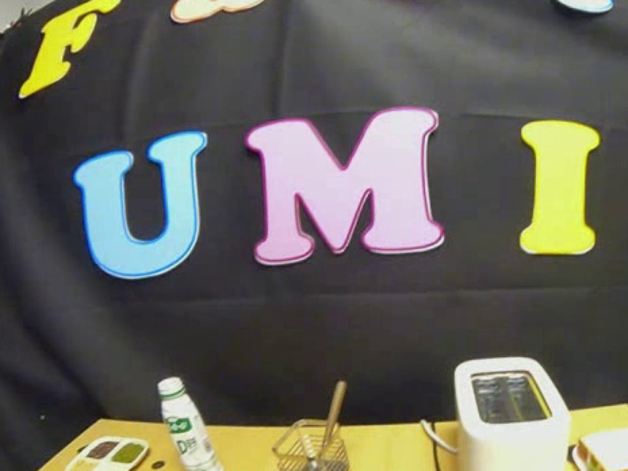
> How far is the white toaster seen at x=510, y=440 from where the picture was taken? Roughly is fine.
Roughly 38 centimeters.
> How far is pixel x=363, y=56 from me, looking through this camera? Roughly is fine.
Roughly 87 centimeters.
> Depth to pixel x=203, y=284, please. Roughly is fine.
Roughly 92 centimeters.
